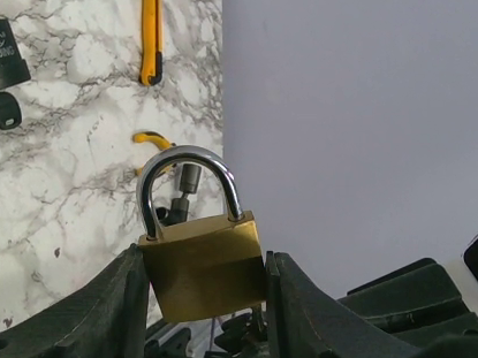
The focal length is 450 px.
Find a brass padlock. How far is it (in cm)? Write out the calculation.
Pixel: (205, 269)
Edges: (142, 249), (251, 213)
Span in the image = sqrt((251 - 142)**2 + (249 - 213)**2) = 115 px
Actual span ~ 3.6 cm
Distance = focal length * actual span / span in the image = 450 * 3.6 / 115 = 14.1 cm
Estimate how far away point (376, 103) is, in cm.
77.2
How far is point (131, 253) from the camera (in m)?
0.136
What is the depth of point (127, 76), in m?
0.535
